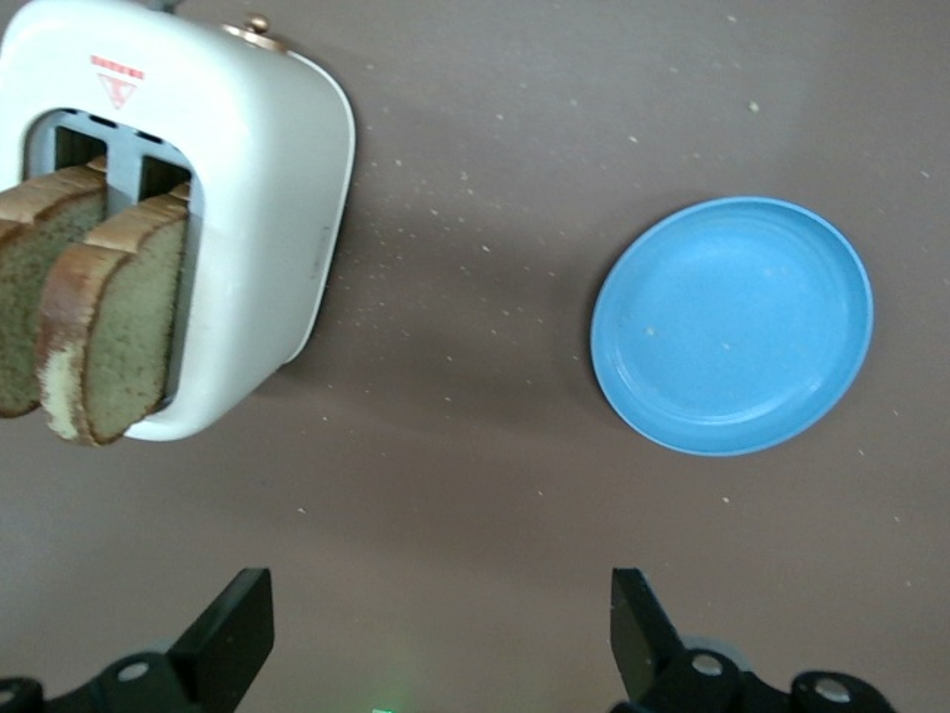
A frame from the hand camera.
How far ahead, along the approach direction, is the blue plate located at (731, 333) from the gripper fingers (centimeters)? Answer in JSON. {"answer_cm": 27.6}
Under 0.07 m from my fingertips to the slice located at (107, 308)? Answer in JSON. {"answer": false}
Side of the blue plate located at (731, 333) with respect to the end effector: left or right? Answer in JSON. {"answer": "right"}
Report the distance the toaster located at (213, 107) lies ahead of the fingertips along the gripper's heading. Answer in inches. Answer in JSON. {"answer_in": 4.2}
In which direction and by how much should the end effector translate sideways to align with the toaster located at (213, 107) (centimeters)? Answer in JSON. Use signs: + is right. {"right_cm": -11.0}
